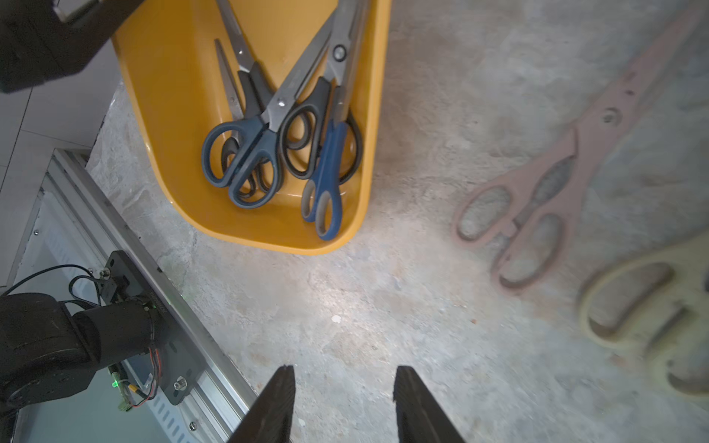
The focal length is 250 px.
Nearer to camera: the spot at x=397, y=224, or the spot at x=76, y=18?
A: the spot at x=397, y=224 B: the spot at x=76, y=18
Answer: B: the spot at x=76, y=18
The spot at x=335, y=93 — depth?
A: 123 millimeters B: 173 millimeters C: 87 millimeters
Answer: B: 173 millimeters
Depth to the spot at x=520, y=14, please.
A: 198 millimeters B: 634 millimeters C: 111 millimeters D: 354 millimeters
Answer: A: 198 millimeters
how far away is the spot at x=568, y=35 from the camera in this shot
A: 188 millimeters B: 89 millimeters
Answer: A: 188 millimeters
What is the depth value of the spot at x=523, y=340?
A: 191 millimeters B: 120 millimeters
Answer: A: 191 millimeters
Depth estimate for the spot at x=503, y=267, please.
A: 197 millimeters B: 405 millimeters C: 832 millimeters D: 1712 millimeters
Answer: A: 197 millimeters
